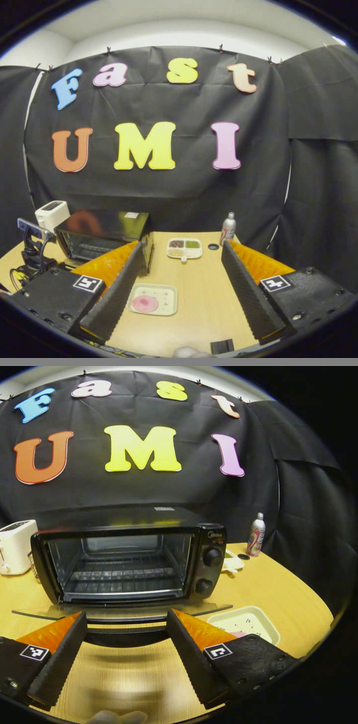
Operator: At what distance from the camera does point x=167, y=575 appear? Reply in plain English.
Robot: Point x=167, y=575 appears at a camera distance of 0.358 m.
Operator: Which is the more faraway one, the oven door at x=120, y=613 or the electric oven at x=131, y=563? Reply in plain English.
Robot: Ranking the oven door at x=120, y=613 and the electric oven at x=131, y=563 by depth, the farther comes out as the electric oven.
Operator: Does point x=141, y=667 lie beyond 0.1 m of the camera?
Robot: Yes.
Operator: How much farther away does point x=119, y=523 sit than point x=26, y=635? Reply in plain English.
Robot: Taking point x=26, y=635 as the reference, point x=119, y=523 is farther away by 0.173 m.
